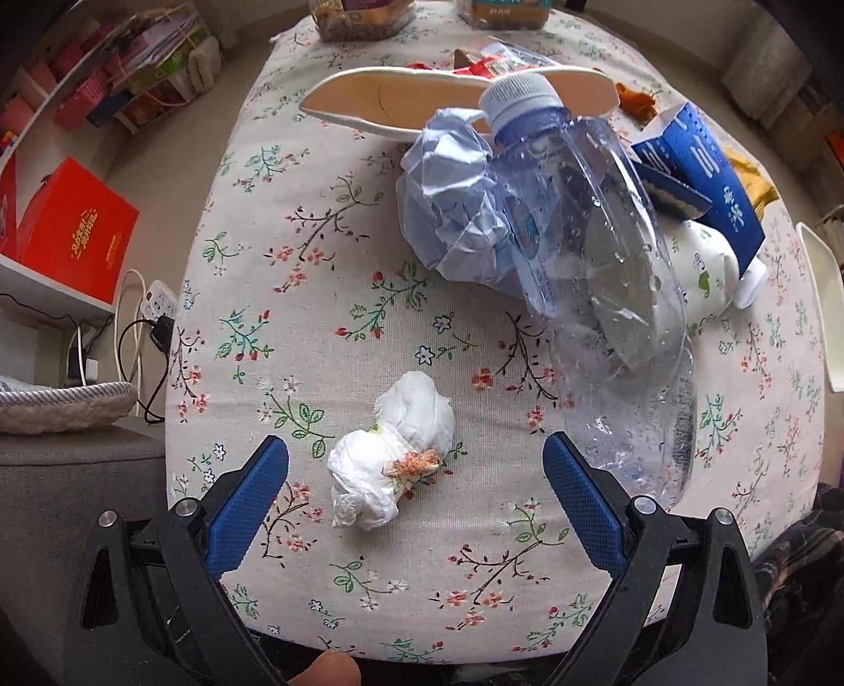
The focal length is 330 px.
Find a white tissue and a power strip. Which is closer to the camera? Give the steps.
White tissue: at (373, 465), depth ≈ 12.1 cm
Power strip: at (159, 301), depth ≈ 44.1 cm
Depths: 12.1 < 44.1
Answer: white tissue
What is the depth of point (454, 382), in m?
0.148
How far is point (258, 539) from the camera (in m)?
0.142
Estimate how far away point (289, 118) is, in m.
0.191
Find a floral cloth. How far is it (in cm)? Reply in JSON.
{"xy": [309, 306], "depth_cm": 16.1}
